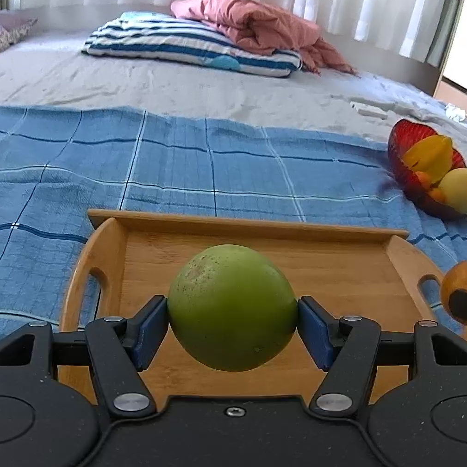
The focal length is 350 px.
the round green fruit measured width (centimetres): 5.3
distance from camera to the wooden tray (centimetres): 35.8
the striped pillow or the round green fruit in front: round green fruit
distance from camera to the blue checked towel (centimetres): 36.0
closer one (the pink blanket, the grey bedsheet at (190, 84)): grey bedsheet
